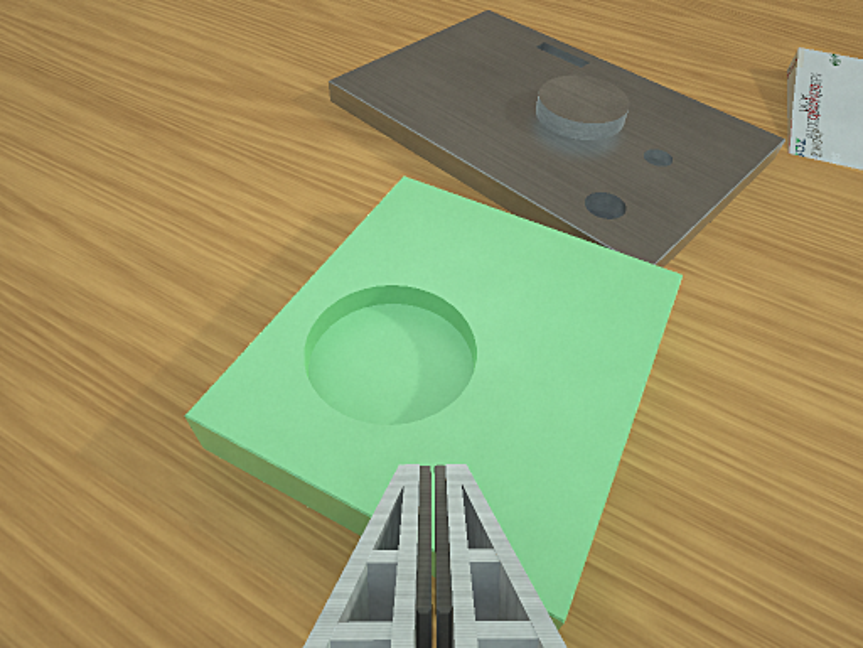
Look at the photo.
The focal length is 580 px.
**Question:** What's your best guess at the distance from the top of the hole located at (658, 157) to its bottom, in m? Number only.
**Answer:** 0.005

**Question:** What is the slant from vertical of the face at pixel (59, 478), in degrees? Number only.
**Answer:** 90

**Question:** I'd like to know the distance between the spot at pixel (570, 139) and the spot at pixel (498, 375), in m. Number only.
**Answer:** 0.146

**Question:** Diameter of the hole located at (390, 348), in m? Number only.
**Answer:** 0.054

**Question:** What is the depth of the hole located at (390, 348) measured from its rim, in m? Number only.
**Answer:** 0.010

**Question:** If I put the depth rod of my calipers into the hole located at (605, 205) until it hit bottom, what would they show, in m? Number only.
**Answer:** 0.010

